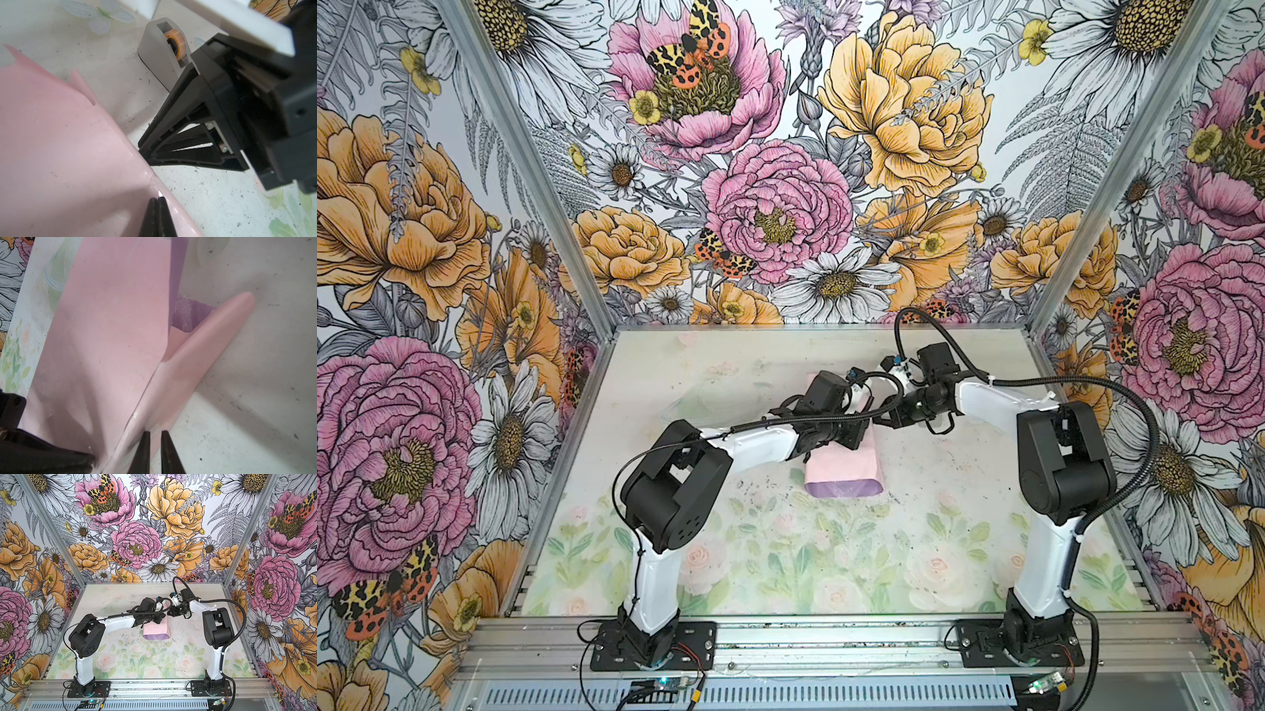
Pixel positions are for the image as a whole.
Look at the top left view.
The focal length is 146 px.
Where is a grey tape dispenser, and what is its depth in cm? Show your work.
Location: (158, 58)
Edges: (147, 67), (184, 35)
Span in pixels = √((184 − 147)² + (67 − 35)²) = 49 px
True span ≈ 7.0 cm
Depth = focal length × true span / span in pixels = 146 × 7.0 / 49 = 20.9 cm
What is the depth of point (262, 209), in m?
0.214
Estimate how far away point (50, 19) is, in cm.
21.7
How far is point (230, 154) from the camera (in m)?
0.093
